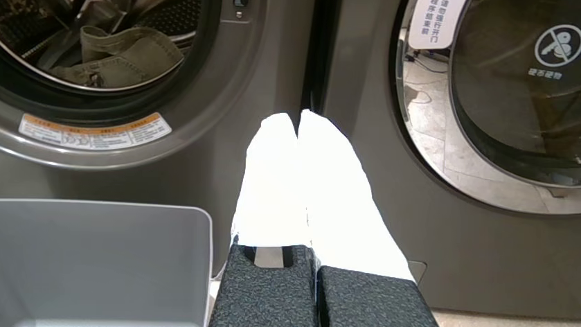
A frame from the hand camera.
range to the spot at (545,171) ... 70cm
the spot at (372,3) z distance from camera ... 56cm
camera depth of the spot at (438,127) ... 65cm
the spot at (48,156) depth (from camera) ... 71cm
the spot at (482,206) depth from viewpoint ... 75cm
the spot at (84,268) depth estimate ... 73cm
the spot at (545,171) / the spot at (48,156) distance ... 78cm
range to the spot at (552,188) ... 70cm
